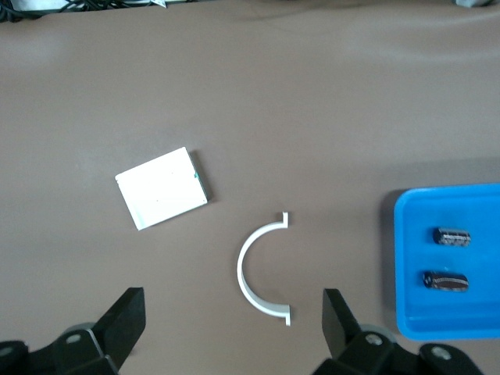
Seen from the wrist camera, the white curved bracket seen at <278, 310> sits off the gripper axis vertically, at 7.1 inches down.
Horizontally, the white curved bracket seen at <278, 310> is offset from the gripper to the right.
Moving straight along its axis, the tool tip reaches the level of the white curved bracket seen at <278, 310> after 14.0 inches.
